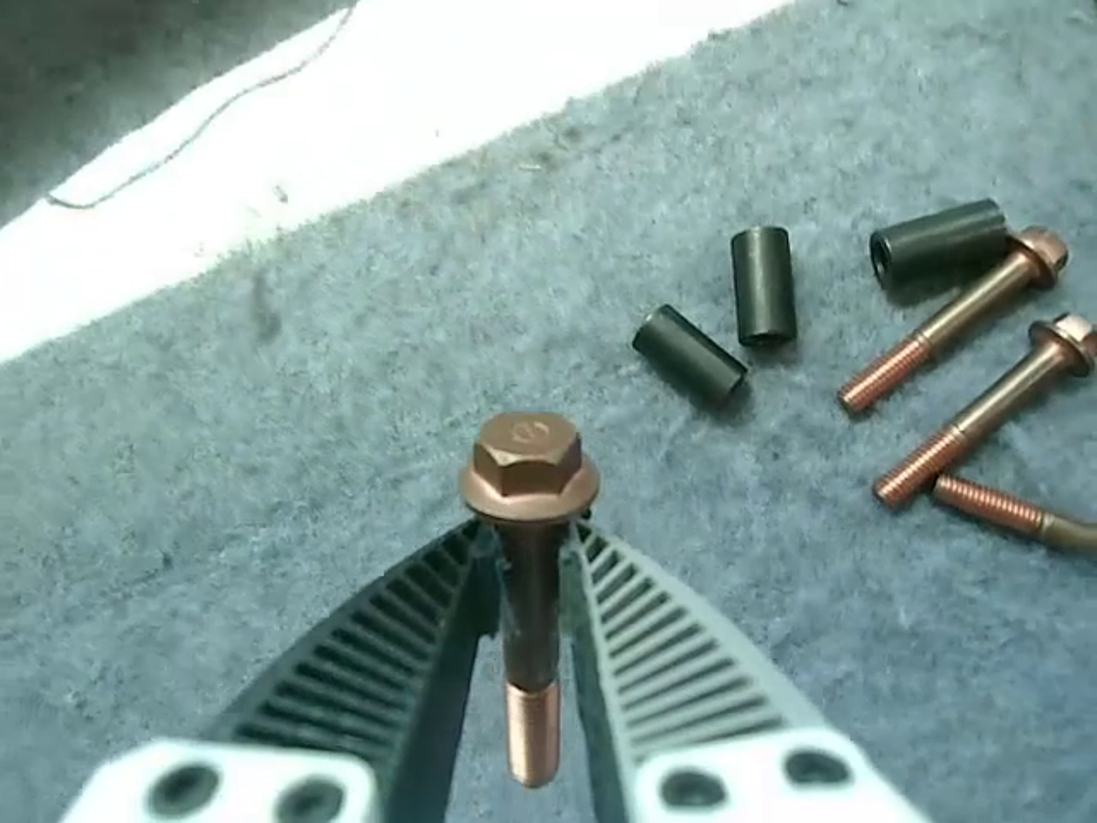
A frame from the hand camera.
Quick one: is the dark cylinder at (760, 249) under 0.04 meters wide? -> Yes
From the dark cylinder at (760, 249), how far is the copper hex-head bolt at (1037, 256) (m)? Answer in a sentence. -> The vector from the dark cylinder at (760, 249) to the copper hex-head bolt at (1037, 256) has a length of 0.076 meters.
What is the longest measurement of the dark cylinder at (760, 249) (m)? Answer in a sentence. -> The maximum extent of the dark cylinder at (760, 249) is roughly 0.036 meters.
